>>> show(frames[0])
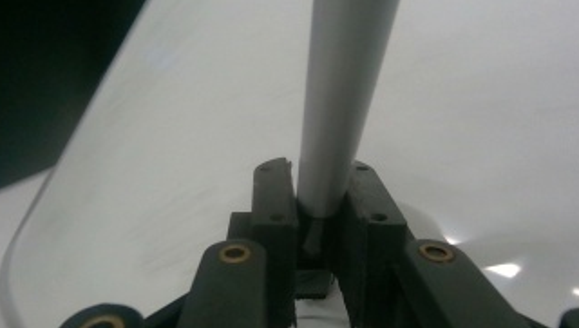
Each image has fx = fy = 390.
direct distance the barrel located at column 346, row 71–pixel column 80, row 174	8.5 in
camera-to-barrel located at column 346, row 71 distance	2.4 in
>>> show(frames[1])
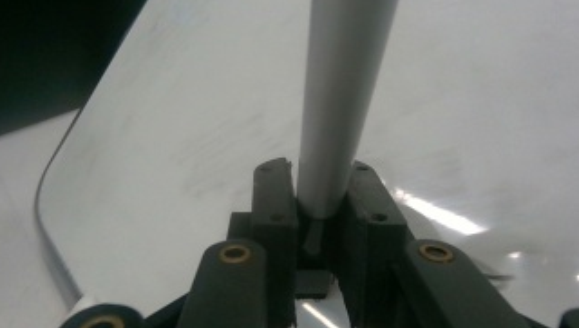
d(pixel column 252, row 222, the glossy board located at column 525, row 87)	3.3 in
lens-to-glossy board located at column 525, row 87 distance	4.2 in
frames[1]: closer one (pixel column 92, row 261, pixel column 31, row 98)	pixel column 92, row 261
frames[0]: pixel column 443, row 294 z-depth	2.4 in
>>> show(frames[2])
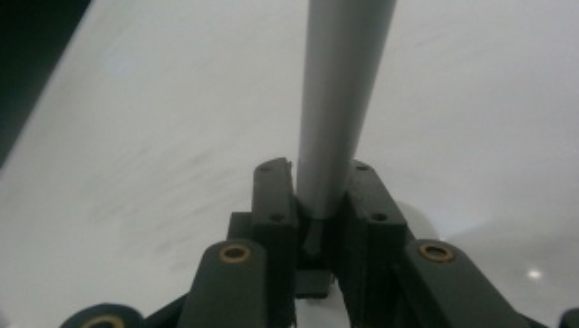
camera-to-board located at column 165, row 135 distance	7.3 in
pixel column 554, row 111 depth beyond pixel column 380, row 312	1.1 in
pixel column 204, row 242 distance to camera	5.9 in
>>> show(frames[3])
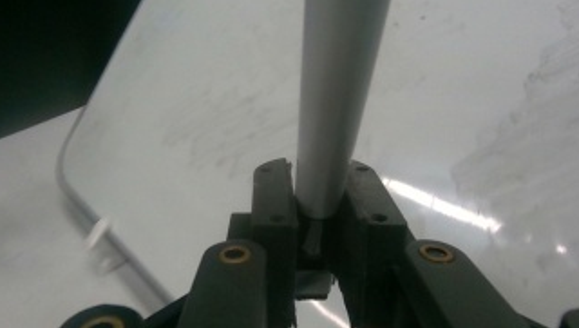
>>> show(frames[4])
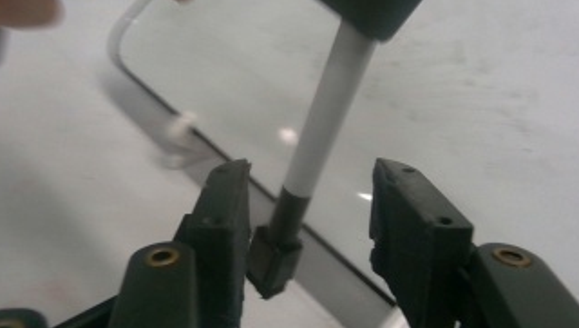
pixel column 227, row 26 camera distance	10.7 in
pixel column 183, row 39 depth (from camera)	11.1 in
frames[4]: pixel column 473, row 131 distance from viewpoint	7.7 in
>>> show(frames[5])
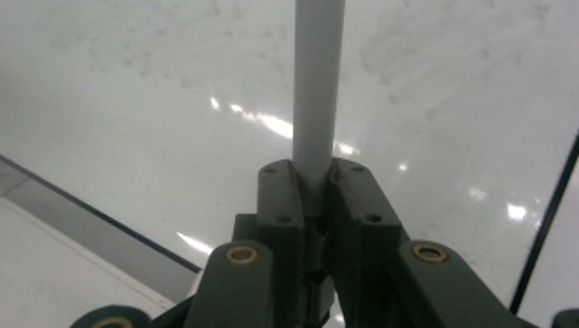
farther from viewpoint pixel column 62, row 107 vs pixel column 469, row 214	pixel column 62, row 107
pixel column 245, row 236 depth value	3.2 in
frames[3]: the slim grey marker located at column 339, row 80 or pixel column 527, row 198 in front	the slim grey marker located at column 339, row 80
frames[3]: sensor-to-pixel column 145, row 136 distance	10.7 in
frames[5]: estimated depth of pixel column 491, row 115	6.2 in
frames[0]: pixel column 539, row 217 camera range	3.7 in
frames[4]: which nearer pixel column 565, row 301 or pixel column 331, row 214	pixel column 565, row 301
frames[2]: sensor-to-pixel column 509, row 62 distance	4.5 in
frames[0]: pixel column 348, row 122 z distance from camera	2.7 in
